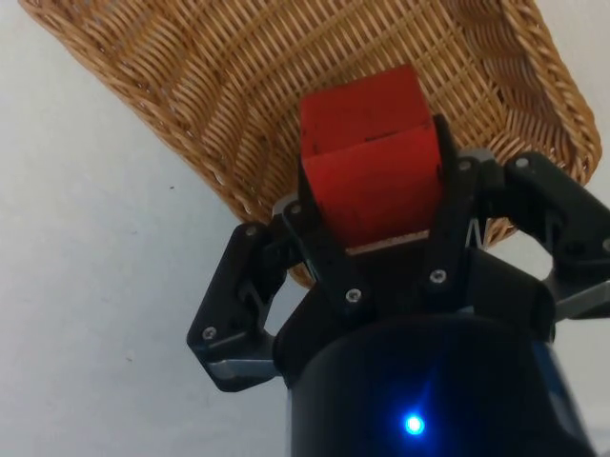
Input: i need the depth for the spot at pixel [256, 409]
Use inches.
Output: 21.5 inches.
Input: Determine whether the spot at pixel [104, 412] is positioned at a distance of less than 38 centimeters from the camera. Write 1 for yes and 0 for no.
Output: 0
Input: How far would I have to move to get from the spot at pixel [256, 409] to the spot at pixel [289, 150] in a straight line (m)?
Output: 0.280 meters.
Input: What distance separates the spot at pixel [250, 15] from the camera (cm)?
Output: 32.4 centimeters.
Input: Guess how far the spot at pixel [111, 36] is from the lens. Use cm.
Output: 29.3 centimeters.
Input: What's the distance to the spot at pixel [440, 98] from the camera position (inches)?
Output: 14.0 inches.
